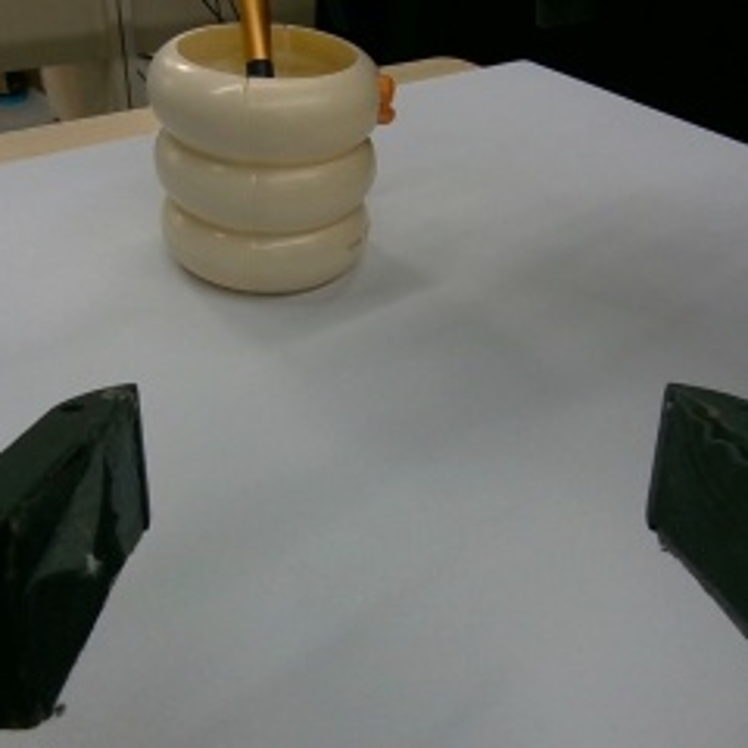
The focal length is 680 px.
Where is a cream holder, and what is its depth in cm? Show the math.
Position in the image: (266, 163)
Edge pixels: (157, 158), (372, 158)
Size in the image = 372 - 157 = 215 px
Real size ≈ 9.5 cm
Depth = focal length × real size / size in the image = 680 × 9.5 / 215 = 30.0 cm
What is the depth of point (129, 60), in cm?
163.8
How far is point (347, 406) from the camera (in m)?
0.273
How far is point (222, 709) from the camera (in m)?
0.180
